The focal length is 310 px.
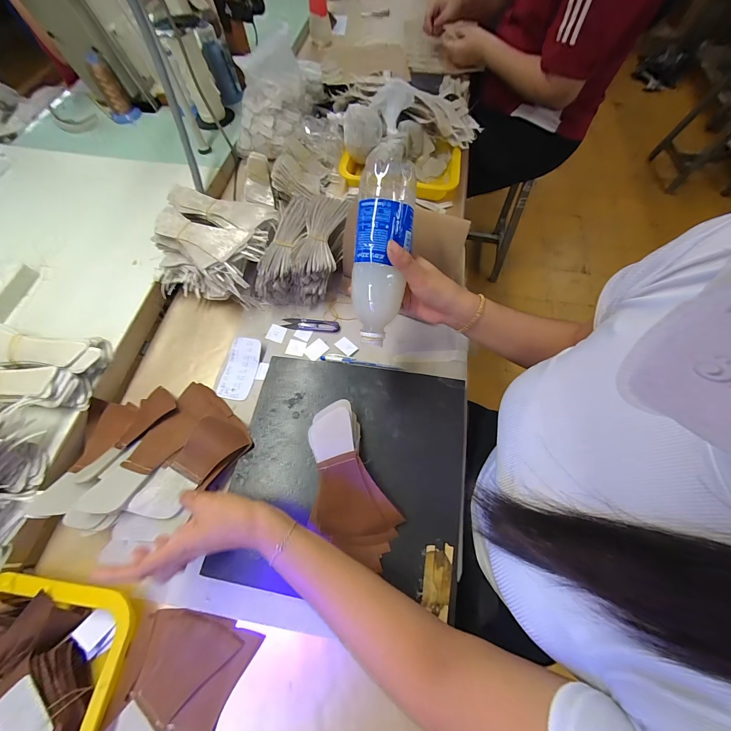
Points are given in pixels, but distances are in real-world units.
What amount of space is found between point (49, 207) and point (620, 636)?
39.44 inches

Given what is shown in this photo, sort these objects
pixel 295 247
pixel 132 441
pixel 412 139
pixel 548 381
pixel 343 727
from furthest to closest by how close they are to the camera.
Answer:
pixel 412 139 > pixel 295 247 > pixel 132 441 > pixel 343 727 > pixel 548 381

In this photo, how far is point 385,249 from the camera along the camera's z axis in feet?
1.105

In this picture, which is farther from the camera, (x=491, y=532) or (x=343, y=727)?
(x=343, y=727)

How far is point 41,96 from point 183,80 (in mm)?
516

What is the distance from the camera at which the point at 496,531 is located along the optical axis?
23.4cm

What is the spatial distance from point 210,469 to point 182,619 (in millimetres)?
172

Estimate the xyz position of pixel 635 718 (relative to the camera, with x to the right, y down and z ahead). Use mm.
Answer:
(130, 170, 148)

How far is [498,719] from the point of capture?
0.679ft

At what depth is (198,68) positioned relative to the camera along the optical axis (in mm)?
627

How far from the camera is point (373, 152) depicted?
24.99 inches

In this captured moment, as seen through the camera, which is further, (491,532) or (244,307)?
(244,307)

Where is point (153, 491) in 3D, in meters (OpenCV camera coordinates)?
(-0.266, 0.158, 0.385)

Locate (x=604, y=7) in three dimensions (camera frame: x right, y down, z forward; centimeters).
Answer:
(51.7, -77.5, 66.5)

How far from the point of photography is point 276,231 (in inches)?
20.55

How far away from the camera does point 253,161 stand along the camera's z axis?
602 millimetres

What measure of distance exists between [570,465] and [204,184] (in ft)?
2.464

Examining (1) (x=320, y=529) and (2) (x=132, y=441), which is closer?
(1) (x=320, y=529)

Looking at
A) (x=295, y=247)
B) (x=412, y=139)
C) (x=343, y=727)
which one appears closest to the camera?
(x=343, y=727)

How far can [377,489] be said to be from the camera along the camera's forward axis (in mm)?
387

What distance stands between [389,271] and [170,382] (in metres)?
0.396

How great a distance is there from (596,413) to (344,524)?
0.299 m

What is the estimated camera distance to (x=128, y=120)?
746 millimetres
